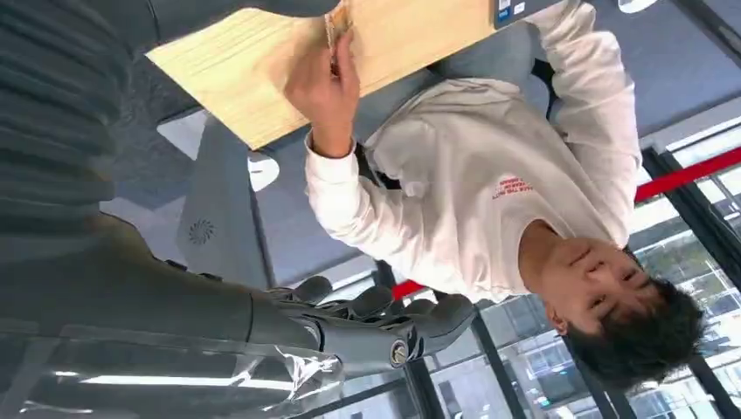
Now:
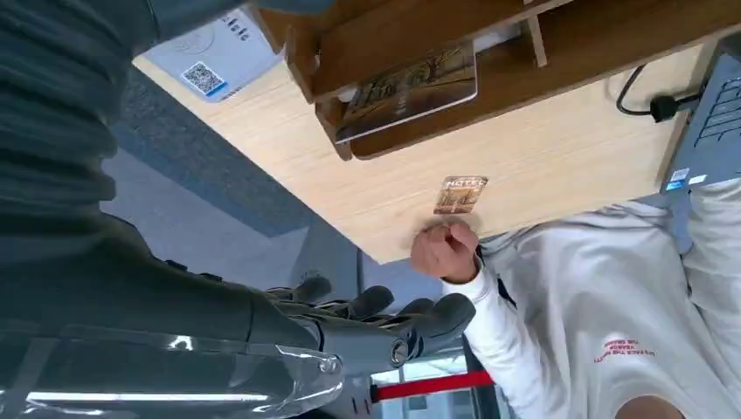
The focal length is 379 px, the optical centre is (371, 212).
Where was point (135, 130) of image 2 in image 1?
out of view
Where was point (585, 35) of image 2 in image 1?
out of view
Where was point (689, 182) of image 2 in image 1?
[514, 10]
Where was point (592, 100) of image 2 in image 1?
out of view
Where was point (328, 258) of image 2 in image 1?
[217, 205]
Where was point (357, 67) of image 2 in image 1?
out of view
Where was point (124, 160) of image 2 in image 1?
out of view
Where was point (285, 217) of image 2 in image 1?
[166, 183]
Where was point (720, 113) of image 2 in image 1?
out of view
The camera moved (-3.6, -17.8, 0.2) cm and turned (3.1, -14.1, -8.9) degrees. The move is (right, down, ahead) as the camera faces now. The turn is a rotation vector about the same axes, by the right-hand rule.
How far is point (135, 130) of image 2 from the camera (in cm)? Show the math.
Match in image 1: out of view, so can't triangulate
Depth ≈ 138.0 cm
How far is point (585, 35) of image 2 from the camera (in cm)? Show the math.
Match in image 1: out of view, so can't triangulate
Depth ≈ 16.4 cm
